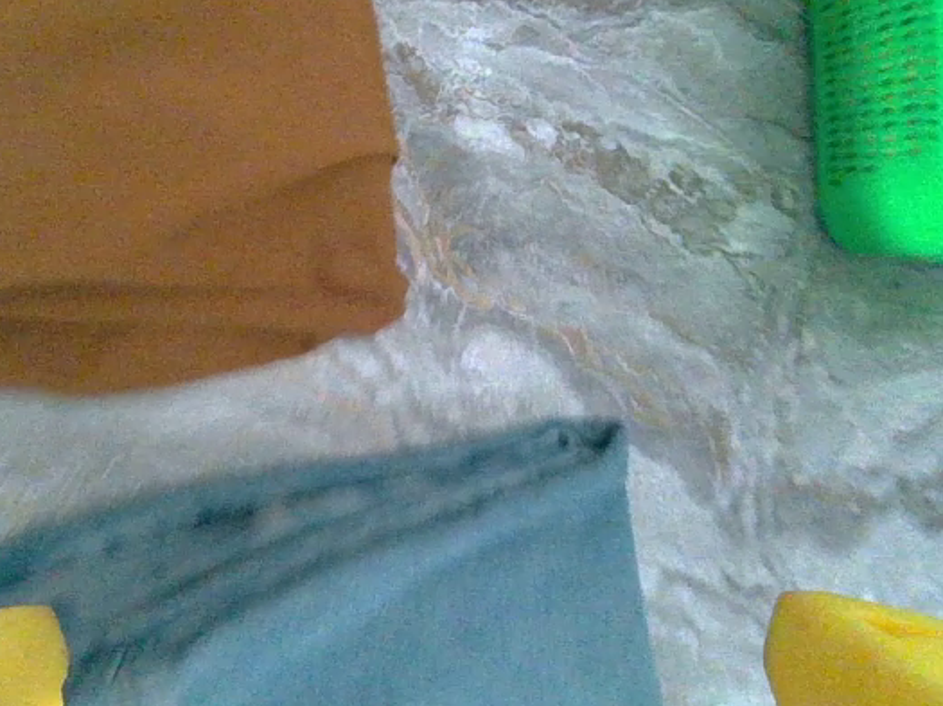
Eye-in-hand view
is the robot hand on the right or left of the orange-brown garment at x=85, y=157 in this shot? Answer: right
In image coordinates, must the trousers at x=408, y=660 move up or down to reach the green basket at x=890, y=103? Answer: up
Going by the photo, to move the orange-brown garment at x=85, y=157 to where the green basket at x=890, y=103 is, would you go right or left? Answer: right
With respect to the orange-brown garment at x=85, y=157, where is the green basket at x=890, y=103 in depth from the camera: farther or closer? Answer: farther
Looking at this image, is the green basket at x=890, y=103 placed to the right or the left of the trousers at x=408, y=660? Answer: right
Which way does the orange-brown garment at x=85, y=157 have to go in the picture to reach the trousers at x=408, y=660? Up or down? Answer: down
